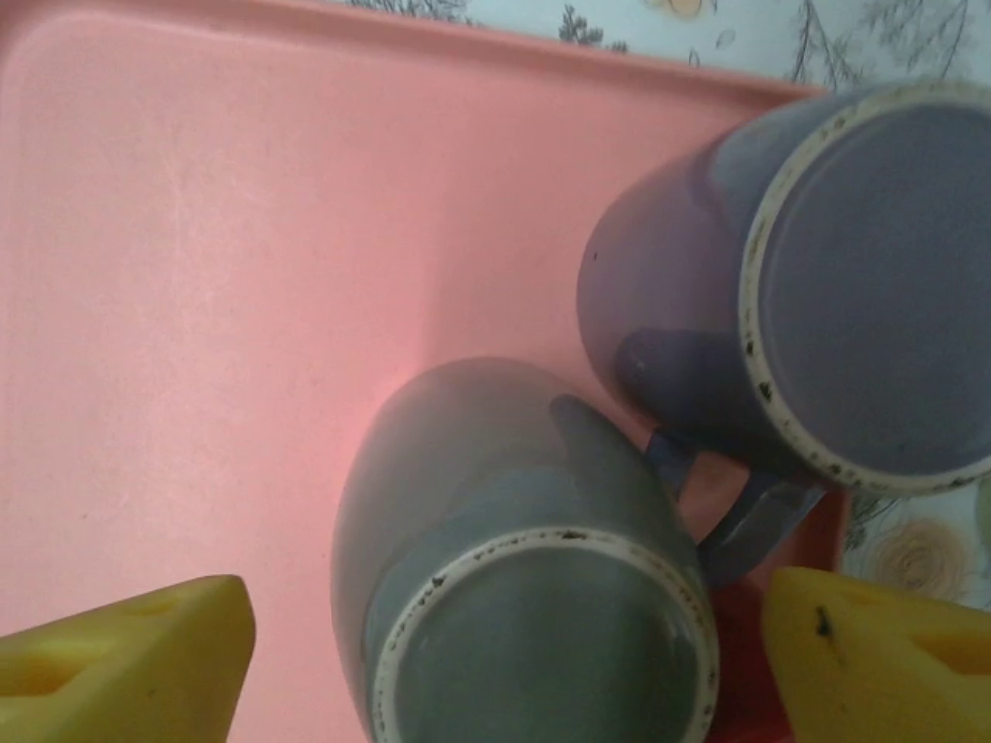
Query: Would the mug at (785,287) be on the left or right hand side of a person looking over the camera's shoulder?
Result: right
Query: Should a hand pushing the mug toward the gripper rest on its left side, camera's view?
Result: no
